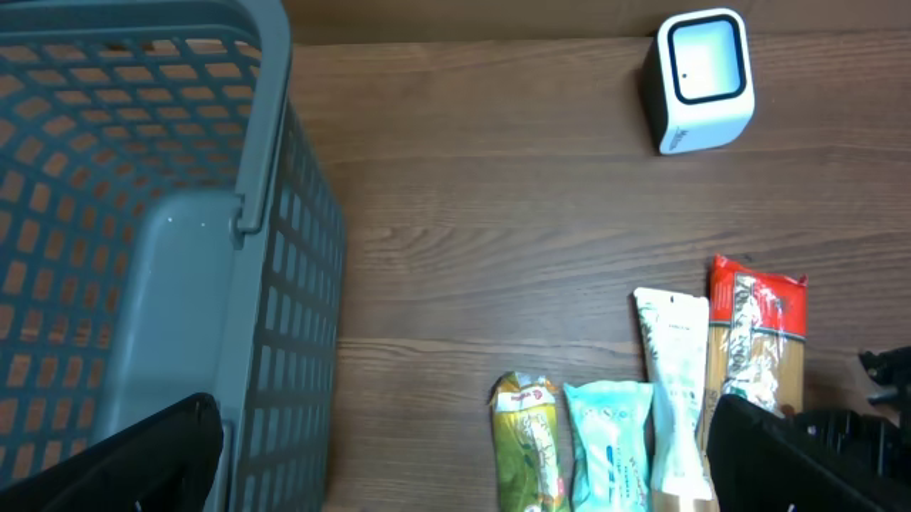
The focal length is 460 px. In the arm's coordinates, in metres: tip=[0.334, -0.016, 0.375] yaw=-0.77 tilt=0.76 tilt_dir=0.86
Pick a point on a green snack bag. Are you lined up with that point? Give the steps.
Green snack bag: at (530, 481)
Spot straight below the gripper: (474, 406)
Gap right in the picture ≈ 0.049 m
Gap up in the picture ≈ -0.062 m
Picture right, in the arm's axes = (cos(yaw), sin(yaw)) = (cos(-0.77), sin(-0.77)) = (0.718, -0.696)
Picture up, in the arm's axes = (-sin(yaw), cos(yaw)) = (0.696, 0.718)
Move = gap right * picture right + gap up * picture up = 0.049 * (0.718, -0.696) + (-0.062) * (0.696, 0.718) = (-0.008, -0.079) m
Goal = tip + move = (0.334, -0.016) + (-0.008, -0.079) = (0.326, -0.095) m
Length of the move = sqrt((-0.008)^2 + (-0.079)^2) = 0.079 m
Lined up (within 0.02 m)? 0.079 >= 0.02, so no
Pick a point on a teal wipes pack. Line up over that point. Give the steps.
Teal wipes pack: at (608, 404)
Spot straight below the gripper: (474, 406)
Gap right in the picture ≈ 0.125 m
Gap up in the picture ≈ 0.004 m
Picture right, in the arm's axes = (cos(yaw), sin(yaw)) = (cos(-0.77), sin(-0.77)) = (0.718, -0.696)
Picture up, in the arm's axes = (-sin(yaw), cos(yaw)) = (0.696, 0.718)
Move = gap right * picture right + gap up * picture up = 0.125 * (0.718, -0.696) + 0.004 * (0.696, 0.718) = (0.093, -0.084) m
Goal = tip + move = (0.334, -0.016) + (0.093, -0.084) = (0.427, -0.100) m
Length of the move = sqrt(0.093^2 + (-0.084)^2) = 0.125 m
Lined up already (within 0.02 m)? 0.125 >= 0.02, so no
